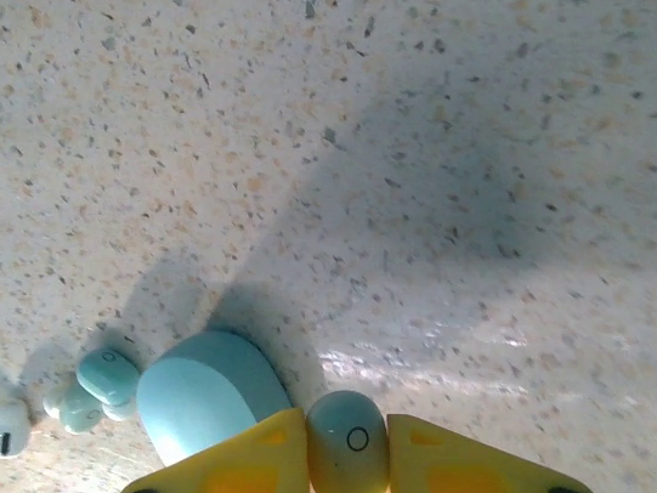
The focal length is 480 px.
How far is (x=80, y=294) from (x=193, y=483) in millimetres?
129

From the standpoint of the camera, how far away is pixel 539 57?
4.30 inches

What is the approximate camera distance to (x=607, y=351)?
4.78 inches

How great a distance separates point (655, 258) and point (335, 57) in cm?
9.4

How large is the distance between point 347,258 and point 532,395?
0.07m

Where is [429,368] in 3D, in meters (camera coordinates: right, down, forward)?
(0.030, 0.036, 0.138)

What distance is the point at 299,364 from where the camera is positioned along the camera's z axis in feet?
0.50

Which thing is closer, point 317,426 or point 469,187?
point 317,426

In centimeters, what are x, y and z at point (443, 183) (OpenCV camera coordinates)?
(3.0, -1.6, 12.3)

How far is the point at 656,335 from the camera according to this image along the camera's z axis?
0.12 meters

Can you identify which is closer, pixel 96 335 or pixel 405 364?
pixel 405 364

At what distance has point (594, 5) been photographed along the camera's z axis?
0.10 meters

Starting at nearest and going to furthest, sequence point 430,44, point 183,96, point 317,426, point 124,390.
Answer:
point 317,426 → point 430,44 → point 183,96 → point 124,390

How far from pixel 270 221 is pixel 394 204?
1.47 inches

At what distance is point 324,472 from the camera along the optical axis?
80mm

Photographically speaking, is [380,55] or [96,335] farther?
[96,335]

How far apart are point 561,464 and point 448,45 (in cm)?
12.0

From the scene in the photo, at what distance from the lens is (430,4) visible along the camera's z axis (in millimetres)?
113

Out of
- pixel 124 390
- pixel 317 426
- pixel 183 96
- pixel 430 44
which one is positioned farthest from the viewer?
pixel 124 390

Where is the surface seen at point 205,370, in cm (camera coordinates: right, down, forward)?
(-3.4, 3.5, 13.2)

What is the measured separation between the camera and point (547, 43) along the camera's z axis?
0.11m

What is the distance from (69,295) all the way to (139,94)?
8.0 cm

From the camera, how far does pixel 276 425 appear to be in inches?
3.23
